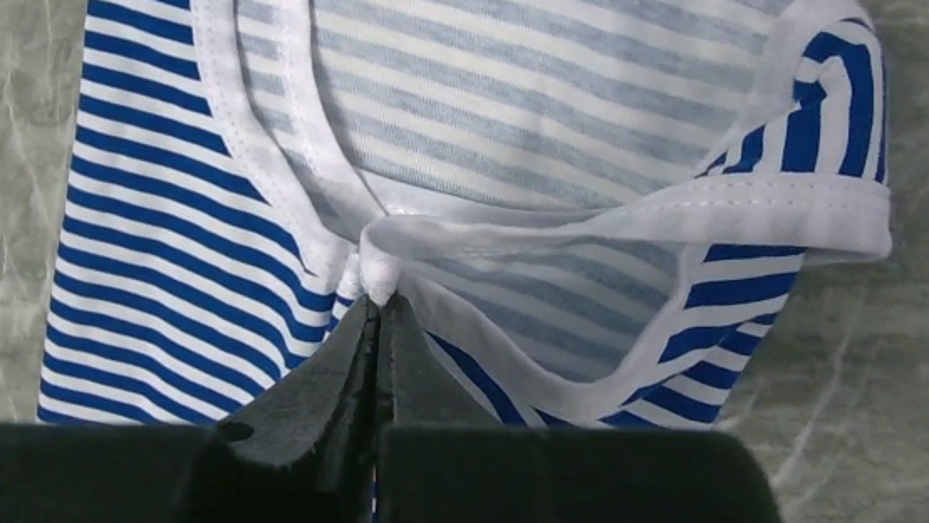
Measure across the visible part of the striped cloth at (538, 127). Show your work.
Real span: about 20.9 cm
Endpoints: (78, 124), (883, 130)
Apparent span = sqrt((883 - 78)^2 + (130 - 124)^2) = 805 px
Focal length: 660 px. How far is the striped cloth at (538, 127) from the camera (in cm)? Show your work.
Depth = focal length * real span / apparent span = 660 * 20.9 / 805 = 17.1 cm
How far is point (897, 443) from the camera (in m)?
0.152
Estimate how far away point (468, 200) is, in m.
0.174
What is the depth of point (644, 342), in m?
0.158
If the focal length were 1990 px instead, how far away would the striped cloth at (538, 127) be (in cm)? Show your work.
Depth = focal length * real span / apparent span = 1990 * 20.9 / 805 = 51.7 cm
